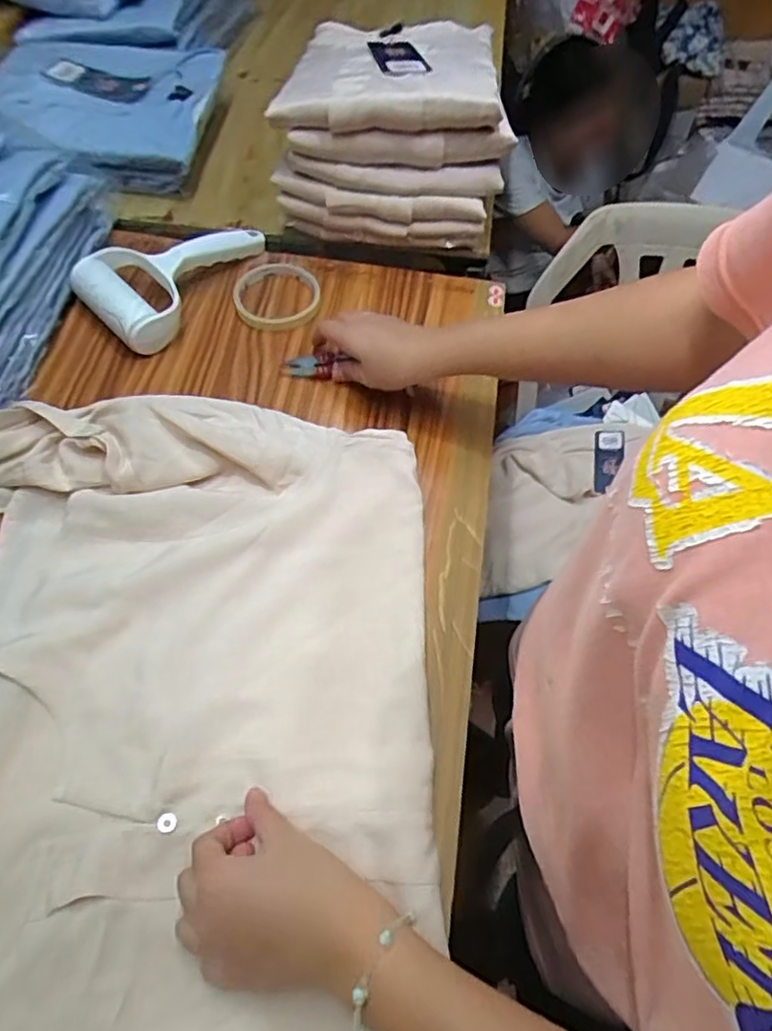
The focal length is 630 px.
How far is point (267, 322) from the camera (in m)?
0.634
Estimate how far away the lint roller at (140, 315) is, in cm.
62.8
